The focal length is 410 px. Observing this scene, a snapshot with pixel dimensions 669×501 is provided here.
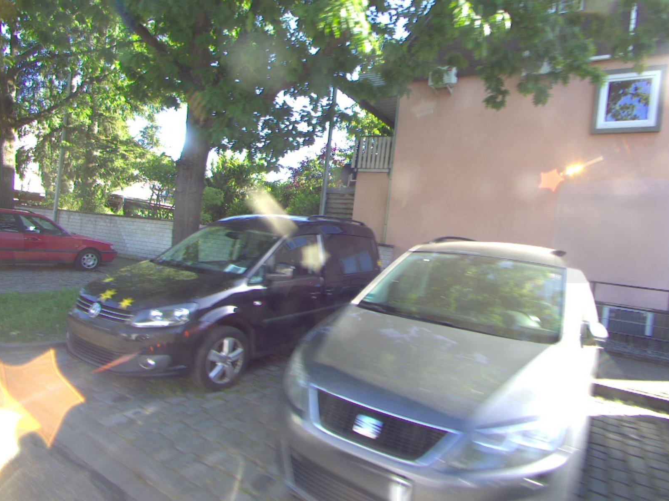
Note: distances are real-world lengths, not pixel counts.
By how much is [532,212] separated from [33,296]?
1085cm

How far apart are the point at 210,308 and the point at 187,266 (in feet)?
4.88

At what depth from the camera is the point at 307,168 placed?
2419cm

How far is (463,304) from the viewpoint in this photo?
3.93 metres

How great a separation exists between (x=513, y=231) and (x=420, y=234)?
2.56m

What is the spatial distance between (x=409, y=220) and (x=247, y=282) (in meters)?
8.48

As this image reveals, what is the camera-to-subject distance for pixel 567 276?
2999 mm

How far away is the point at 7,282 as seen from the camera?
9.38 meters

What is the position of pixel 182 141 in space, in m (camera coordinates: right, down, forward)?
(-2.85, -1.96, 8.00)

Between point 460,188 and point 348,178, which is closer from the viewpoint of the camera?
point 460,188

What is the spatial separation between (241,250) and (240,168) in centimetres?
2521

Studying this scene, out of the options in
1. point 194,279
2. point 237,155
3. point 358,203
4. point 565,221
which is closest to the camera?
point 194,279

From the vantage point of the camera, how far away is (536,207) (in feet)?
33.5

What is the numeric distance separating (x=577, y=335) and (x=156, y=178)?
15.2 meters

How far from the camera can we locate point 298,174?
2514 cm

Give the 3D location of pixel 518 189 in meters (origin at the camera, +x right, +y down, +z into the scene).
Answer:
(4.79, -1.54, 10.50)

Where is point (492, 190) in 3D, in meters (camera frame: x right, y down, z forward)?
(4.24, -1.55, 10.82)

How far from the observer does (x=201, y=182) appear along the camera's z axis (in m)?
8.19

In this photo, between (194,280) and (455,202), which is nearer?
(194,280)

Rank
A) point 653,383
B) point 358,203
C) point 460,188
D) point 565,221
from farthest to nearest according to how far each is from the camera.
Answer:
point 358,203 > point 460,188 > point 565,221 > point 653,383

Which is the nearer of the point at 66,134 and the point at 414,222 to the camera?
the point at 414,222

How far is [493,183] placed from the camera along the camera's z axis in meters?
10.8

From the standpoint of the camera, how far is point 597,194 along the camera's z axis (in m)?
9.50
